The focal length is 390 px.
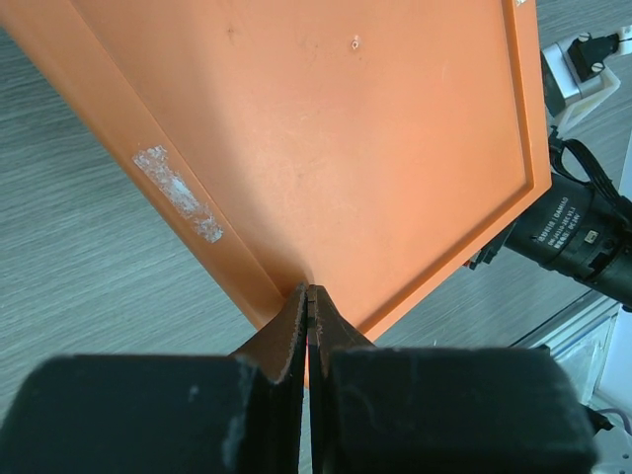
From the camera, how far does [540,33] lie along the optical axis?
358 millimetres

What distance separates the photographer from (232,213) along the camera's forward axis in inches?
4.83

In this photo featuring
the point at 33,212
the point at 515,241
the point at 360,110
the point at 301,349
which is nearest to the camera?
the point at 301,349

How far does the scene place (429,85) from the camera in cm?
14.5

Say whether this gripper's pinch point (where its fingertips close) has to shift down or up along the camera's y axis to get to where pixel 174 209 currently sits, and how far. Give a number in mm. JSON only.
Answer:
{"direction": "up", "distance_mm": 26}

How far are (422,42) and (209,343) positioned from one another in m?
0.264

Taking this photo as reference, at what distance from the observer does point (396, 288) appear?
0.177 m

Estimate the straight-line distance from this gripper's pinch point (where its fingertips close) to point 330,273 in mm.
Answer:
10

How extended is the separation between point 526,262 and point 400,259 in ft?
1.309

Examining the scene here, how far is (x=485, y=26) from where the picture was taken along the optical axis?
0.149m

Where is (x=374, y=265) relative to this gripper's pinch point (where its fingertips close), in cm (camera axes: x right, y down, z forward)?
(2.8, -0.7, 1.5)

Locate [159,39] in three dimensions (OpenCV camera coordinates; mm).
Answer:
(-40, -50, 97)

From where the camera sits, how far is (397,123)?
145 mm

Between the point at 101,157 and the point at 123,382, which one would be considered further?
the point at 101,157

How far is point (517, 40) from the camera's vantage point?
154 millimetres

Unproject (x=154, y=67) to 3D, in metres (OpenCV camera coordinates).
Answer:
(-0.042, -0.044, 0.098)

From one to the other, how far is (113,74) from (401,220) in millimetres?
116

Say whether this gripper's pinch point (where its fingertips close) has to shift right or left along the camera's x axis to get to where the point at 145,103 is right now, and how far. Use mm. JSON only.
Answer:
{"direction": "left", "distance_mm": 41}

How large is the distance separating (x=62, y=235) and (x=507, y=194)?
25.5cm

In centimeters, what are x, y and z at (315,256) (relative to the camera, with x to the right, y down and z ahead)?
(-0.1, 0.6, 14.6)

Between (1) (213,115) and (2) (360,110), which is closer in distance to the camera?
(1) (213,115)

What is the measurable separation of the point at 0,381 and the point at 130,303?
0.296 ft

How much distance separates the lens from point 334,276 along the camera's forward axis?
15.4 cm

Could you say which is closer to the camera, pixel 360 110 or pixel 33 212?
pixel 360 110

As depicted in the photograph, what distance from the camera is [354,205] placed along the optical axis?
5.82 inches

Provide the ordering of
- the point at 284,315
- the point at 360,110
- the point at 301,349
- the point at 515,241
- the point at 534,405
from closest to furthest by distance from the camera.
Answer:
the point at 534,405, the point at 301,349, the point at 284,315, the point at 360,110, the point at 515,241

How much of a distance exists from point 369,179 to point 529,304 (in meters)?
0.495
